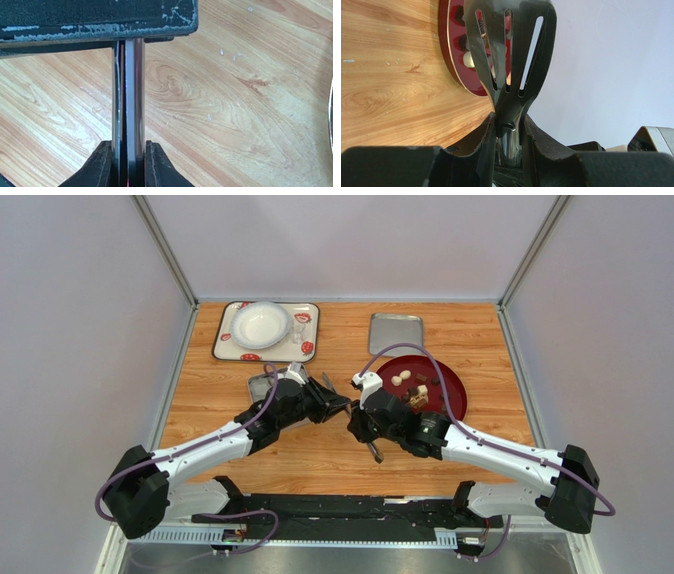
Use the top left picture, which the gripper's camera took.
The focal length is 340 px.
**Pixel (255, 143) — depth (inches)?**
In camera coordinates, pixel (255, 143) has a depth of 11.1 inches.

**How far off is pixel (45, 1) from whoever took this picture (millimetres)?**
From the viewpoint of this photo, pixel (45, 1) is 89 millimetres away.

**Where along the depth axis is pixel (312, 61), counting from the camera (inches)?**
Pixel (312, 61) is at a depth of 10.9 inches.

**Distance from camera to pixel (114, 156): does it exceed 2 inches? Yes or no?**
yes

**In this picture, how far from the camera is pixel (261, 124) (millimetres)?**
The distance between the lens and pixel (261, 124) is 281 millimetres.

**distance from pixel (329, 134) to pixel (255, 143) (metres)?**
A string stretched from pixel (329, 134) to pixel (255, 143) would measure 0.053 metres.

